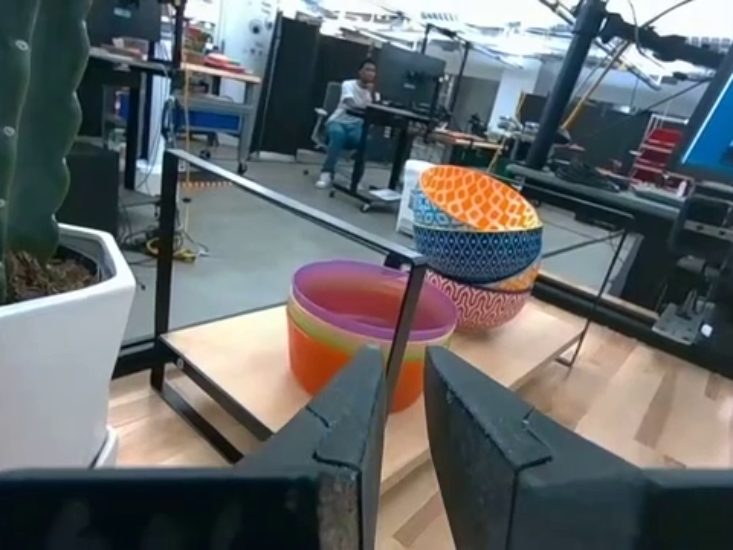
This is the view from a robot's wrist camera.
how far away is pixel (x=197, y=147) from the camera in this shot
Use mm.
~4692 mm.
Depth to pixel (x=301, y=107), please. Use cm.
~532 cm.
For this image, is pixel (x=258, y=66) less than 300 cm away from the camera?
No.
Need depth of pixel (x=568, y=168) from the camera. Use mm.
~1180 mm.
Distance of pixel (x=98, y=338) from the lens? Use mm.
~216 mm.
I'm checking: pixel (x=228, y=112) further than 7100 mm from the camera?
No.
